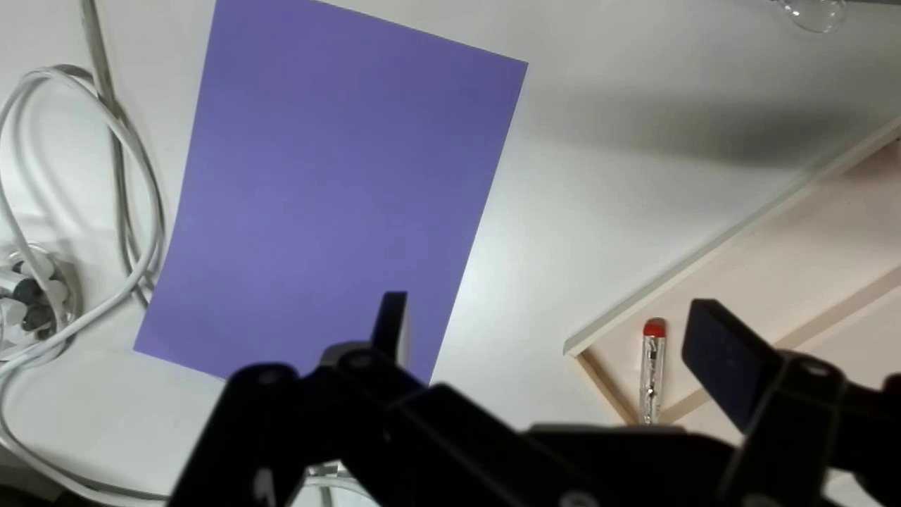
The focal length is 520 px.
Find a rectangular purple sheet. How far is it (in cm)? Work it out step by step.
Pixel: (355, 108)
Edge pixels: (187, 166), (471, 244)
Apparent span = √((471 − 187)² + (244 − 166)²) = 295 px
Real span ≈ 25.7 cm
Distance from the camera = focal length × real span / apparent span = 520 × 25.7 / 295 = 45.3 cm
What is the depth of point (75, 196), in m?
0.475
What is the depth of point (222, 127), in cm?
43.6
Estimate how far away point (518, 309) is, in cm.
41.6
